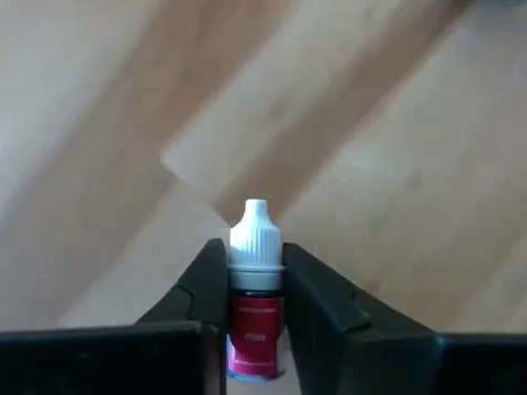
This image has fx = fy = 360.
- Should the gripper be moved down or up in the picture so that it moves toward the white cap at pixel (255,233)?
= up
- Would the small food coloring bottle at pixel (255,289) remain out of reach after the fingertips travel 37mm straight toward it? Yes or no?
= no
